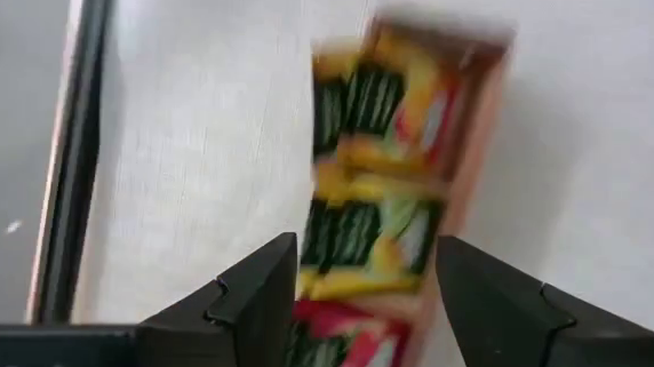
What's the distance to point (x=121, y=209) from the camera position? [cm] Its depth is about 30 centimeters.
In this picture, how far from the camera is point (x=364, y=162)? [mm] Estimated at 187 millimeters.
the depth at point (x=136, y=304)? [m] 0.30 meters from the camera.
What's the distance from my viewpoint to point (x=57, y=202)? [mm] About 293 millimeters.
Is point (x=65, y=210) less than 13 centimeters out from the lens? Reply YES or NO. NO
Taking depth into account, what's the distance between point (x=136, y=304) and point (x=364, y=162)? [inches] About 9 inches, straight-line.
